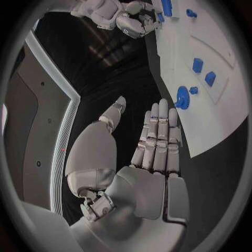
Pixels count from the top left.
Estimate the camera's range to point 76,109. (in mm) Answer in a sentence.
In camera coordinates, point 76,109 has a depth of 1256 mm.
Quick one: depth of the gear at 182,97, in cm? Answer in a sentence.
The z-distance from the camera to the gear at 182,97 is 16.6 cm.
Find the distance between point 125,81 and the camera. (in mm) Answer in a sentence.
From where the picture was taken, point 125,81 is about 919 mm away.
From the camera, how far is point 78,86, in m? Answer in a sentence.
Point 78,86 appears at a camera distance of 1.149 m.
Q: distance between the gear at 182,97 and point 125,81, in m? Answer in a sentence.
Taking depth into account, the gear at 182,97 and point 125,81 are 0.887 m apart.
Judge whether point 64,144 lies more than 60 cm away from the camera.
Yep
